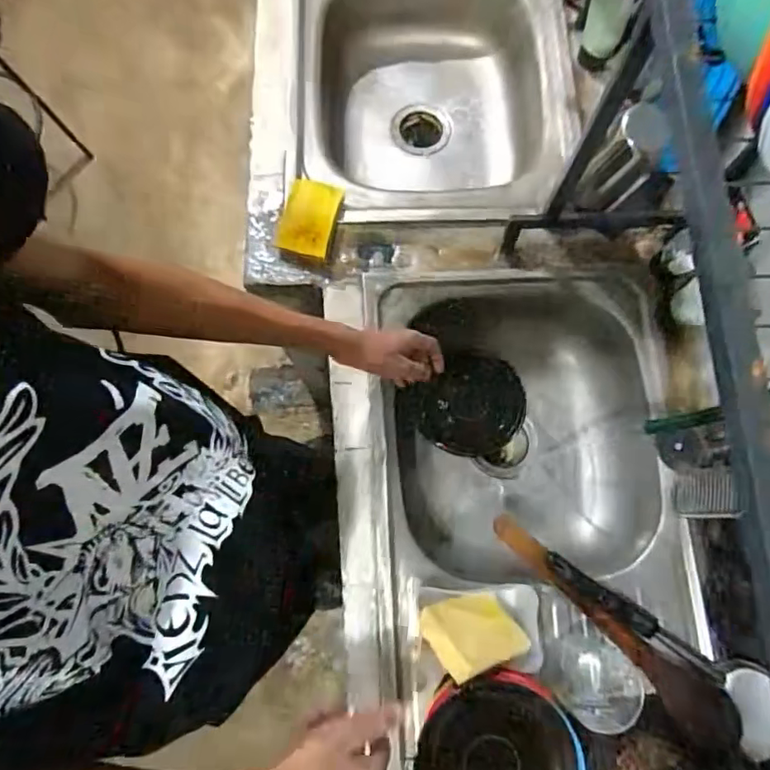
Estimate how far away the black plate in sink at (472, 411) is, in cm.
81.3
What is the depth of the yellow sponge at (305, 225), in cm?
79.1
